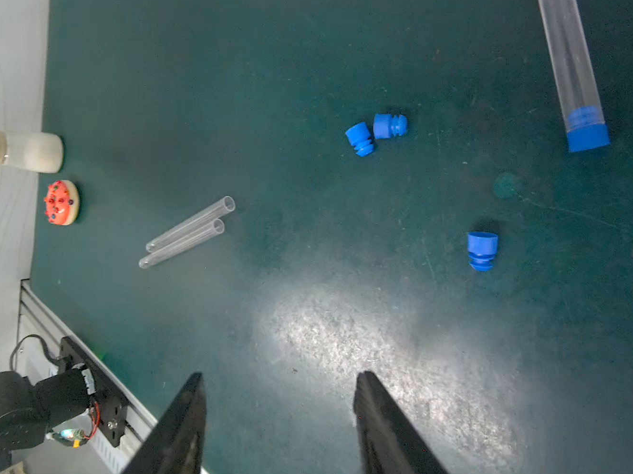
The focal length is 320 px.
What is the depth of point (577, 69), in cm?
17.9
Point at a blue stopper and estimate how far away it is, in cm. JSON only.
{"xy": [587, 135], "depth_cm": 17.5}
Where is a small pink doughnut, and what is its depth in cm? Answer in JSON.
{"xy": [61, 203], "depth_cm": 51.5}
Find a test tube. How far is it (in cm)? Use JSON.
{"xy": [563, 30], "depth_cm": 18.2}
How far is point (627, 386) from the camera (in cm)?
16.6
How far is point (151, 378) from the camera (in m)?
0.412
